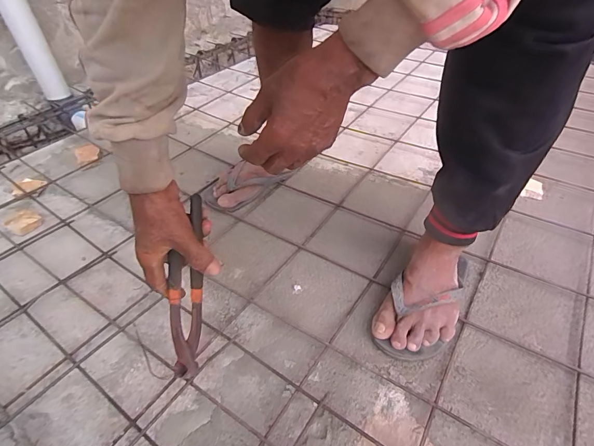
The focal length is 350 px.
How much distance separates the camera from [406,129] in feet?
3.279

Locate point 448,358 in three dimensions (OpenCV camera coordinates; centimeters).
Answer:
(21.2, 18.9, 48.6)

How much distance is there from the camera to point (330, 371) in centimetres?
48.5

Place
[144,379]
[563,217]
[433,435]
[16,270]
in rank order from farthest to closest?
1. [563,217]
2. [16,270]
3. [144,379]
4. [433,435]

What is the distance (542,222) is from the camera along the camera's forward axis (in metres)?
0.695

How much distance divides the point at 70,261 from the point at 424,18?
26.96 inches

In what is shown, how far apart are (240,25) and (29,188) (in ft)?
4.695

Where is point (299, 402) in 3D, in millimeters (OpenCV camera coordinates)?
(4, 234, 455)

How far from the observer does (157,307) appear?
563 millimetres

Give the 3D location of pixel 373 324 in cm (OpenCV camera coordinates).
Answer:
(11.2, 14.8, 50.9)

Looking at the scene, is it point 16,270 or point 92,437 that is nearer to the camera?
point 92,437

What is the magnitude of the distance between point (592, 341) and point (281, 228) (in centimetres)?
53.1

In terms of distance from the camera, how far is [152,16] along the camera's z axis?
0.307 meters

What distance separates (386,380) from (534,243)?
0.420m

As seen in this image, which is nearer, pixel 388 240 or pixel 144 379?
pixel 144 379

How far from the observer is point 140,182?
0.350 metres

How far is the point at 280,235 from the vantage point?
700 mm

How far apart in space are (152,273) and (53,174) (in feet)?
2.172

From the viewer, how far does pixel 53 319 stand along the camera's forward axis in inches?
21.88

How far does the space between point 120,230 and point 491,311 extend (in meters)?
0.704

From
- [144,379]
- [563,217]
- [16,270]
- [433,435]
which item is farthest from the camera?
[563,217]

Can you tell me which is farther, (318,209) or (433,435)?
(318,209)

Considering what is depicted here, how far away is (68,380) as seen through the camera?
479mm
